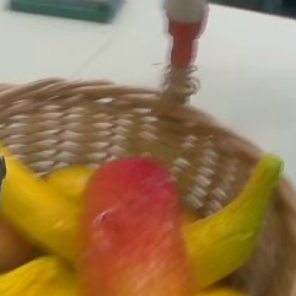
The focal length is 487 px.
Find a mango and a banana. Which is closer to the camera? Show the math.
Mango: pixel (134, 280), depth ≈ 17.3 cm
Banana: pixel (21, 200), depth ≈ 23.0 cm
Compare the depths: 17.3 < 23.0
Closer: mango
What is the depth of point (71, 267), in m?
0.21
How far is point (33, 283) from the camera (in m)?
0.19
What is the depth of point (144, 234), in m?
0.19
